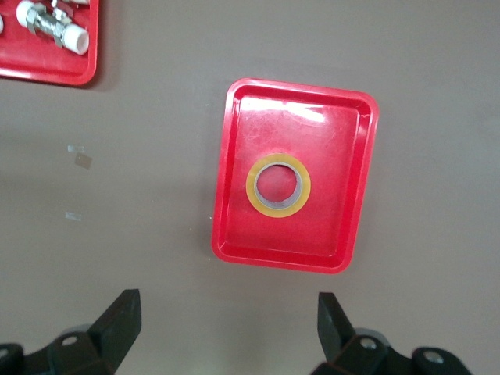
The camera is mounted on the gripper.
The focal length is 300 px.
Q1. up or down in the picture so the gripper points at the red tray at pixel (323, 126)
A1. up

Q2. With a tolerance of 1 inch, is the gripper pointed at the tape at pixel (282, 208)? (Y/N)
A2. N

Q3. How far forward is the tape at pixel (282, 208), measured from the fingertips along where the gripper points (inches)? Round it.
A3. 15 inches

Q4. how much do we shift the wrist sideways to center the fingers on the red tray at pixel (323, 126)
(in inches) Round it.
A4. right: 6 inches

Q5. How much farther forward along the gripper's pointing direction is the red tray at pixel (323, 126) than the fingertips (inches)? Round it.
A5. 16 inches

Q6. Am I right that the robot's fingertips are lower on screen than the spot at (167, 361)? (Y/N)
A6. N

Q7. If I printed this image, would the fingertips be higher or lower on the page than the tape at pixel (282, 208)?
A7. lower

